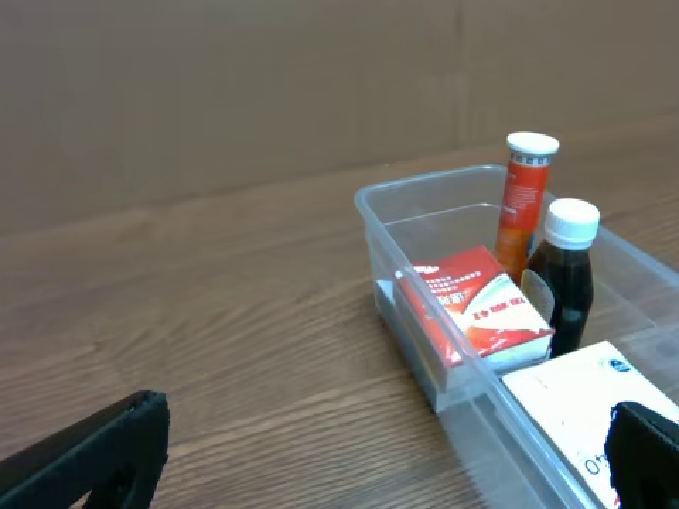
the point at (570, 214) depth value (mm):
261
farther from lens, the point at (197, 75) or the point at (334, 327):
point at (197, 75)
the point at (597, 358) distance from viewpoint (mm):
258
